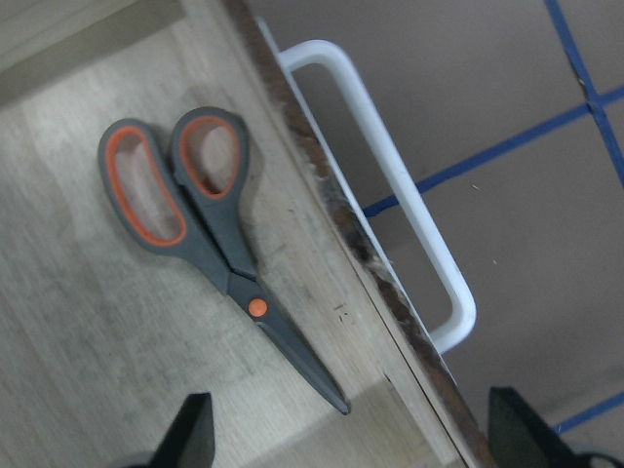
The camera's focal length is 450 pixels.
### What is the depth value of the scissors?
237 mm

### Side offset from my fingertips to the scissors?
83 mm left

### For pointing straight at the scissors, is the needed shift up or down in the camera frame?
Up

